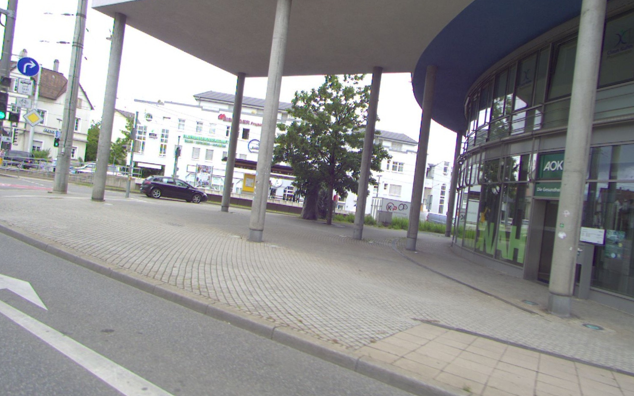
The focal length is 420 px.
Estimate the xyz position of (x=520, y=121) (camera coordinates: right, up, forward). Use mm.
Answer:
(6311, 2277, 12900)

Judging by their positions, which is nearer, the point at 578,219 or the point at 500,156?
the point at 578,219

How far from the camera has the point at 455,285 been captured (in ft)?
31.7

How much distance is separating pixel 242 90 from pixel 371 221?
13891 mm

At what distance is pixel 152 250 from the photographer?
8274mm

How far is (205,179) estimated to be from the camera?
38.4 m

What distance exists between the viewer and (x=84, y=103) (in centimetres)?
5954

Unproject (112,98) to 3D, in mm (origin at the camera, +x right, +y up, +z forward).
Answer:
(-7480, 3497, 15436)

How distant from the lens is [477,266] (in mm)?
13803

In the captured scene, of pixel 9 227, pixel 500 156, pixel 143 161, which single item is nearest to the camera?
pixel 9 227

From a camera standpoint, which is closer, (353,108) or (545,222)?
(545,222)

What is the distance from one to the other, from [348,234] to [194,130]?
39825 millimetres

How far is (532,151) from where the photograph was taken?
39.7 feet

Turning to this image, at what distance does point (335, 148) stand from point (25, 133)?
48899mm

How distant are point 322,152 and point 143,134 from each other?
124 feet

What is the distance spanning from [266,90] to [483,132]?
8563mm

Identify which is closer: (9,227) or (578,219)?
(578,219)

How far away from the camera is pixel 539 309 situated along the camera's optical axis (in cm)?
822

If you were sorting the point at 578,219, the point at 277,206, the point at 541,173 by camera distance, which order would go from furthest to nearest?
the point at 277,206, the point at 541,173, the point at 578,219

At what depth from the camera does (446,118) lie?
81.8 ft

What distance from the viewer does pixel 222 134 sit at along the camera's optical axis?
5420 cm

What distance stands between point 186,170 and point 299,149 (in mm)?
31558

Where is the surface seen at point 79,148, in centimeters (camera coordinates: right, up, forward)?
(-3348, 679, 5967)
